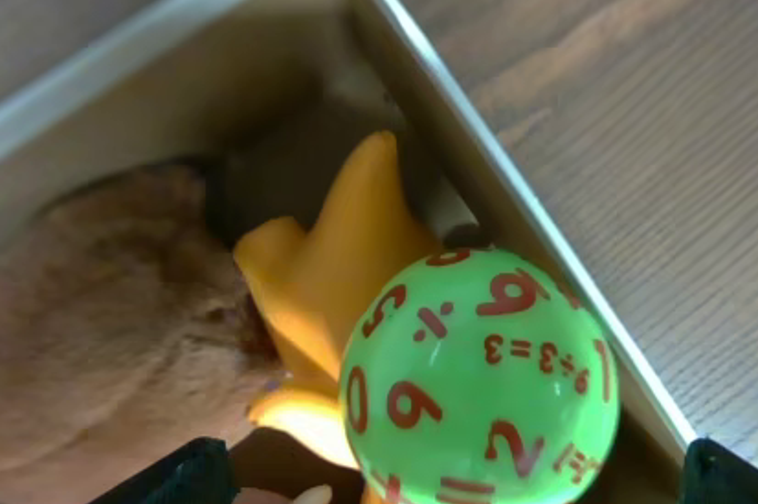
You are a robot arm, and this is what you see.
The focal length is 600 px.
<question>How much do the fingers need to go left or right to get in line with the container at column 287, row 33?</question>
<answer>Left: 4.3 cm</answer>
<question>Estimate how far the green numbered ball sits to the left or right of the gripper tips.</question>
<answer>Right: 0.8 cm</answer>
<question>Along the gripper's forward direction, how far do the fingertips have left to the green numbered ball?</question>
<answer>2.1 cm</answer>
